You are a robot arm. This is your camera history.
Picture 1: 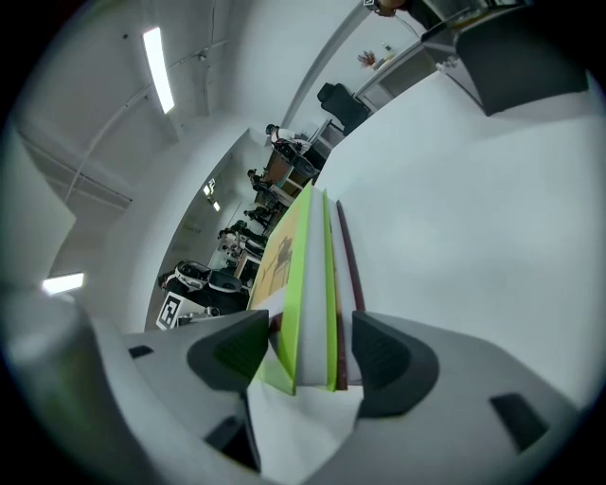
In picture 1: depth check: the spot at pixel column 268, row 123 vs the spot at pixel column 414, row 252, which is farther The spot at pixel column 268, row 123
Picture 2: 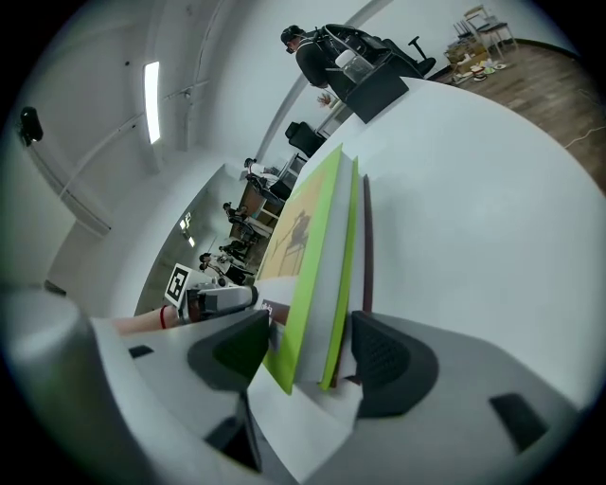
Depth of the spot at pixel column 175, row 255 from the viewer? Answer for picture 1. 13.1ft
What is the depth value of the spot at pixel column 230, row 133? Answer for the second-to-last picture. 7.9ft
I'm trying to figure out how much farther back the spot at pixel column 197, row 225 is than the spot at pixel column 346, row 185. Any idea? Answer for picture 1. 13.6ft
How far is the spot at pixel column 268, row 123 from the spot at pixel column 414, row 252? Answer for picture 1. 12.1ft
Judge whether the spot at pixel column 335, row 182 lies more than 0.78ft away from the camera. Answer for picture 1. Yes
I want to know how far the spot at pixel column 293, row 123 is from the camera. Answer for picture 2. 7.2ft
